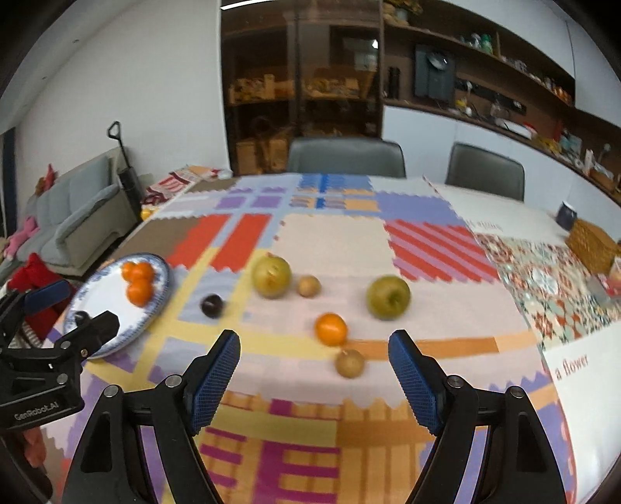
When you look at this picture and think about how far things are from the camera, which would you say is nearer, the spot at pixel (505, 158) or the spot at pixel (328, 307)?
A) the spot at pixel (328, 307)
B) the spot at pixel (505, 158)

A

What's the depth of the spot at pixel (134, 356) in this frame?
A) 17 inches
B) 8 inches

B

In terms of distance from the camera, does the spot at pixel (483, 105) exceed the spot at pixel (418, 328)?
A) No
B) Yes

B

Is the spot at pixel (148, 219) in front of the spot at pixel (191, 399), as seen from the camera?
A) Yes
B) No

B

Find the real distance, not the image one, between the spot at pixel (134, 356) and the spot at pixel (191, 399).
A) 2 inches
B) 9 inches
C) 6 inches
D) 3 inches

B

